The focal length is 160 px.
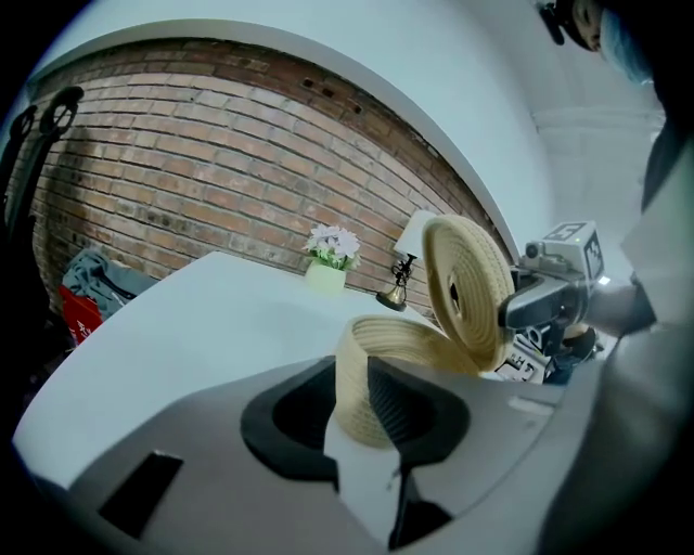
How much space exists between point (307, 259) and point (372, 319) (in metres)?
0.40

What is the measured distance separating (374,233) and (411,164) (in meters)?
0.34

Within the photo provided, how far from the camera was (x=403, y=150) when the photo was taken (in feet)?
1.76

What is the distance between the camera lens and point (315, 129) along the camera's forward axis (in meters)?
0.41

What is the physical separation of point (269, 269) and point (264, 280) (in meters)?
0.09

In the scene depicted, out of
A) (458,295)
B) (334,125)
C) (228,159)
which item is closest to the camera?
(458,295)

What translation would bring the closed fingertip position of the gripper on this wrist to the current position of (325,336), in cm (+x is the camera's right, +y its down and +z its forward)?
(-5.4, 6.1, 19.1)

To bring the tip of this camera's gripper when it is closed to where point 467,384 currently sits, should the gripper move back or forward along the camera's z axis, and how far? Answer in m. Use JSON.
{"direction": "back", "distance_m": 0.057}

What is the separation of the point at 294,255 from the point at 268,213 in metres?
0.16

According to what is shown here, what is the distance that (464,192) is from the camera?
72.5 centimetres

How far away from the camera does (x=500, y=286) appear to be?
0.12 metres

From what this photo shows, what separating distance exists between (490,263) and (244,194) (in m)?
0.58

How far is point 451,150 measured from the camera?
49.4 cm

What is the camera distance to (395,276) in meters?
0.72

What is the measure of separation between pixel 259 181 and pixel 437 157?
29.22 inches

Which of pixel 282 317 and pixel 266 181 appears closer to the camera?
pixel 282 317

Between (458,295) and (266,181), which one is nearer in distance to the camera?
(458,295)

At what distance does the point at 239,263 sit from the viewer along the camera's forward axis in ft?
1.39

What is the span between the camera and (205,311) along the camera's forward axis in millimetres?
208

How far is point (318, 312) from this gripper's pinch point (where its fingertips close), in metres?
0.28

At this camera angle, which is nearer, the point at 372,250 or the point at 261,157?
the point at 261,157

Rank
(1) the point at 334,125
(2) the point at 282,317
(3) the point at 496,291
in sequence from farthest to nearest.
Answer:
(1) the point at 334,125, (2) the point at 282,317, (3) the point at 496,291

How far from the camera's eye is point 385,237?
2.099 ft

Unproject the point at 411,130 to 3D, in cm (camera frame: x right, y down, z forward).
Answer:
(25.2, -60.2, 51.5)

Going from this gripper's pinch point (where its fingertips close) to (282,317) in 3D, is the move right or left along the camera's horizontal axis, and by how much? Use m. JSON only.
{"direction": "left", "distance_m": 0.139}

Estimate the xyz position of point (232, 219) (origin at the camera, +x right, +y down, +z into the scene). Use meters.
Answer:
(-0.356, -0.175, 0.420)

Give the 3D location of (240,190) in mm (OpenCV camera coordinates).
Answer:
(-327, -259, 401)
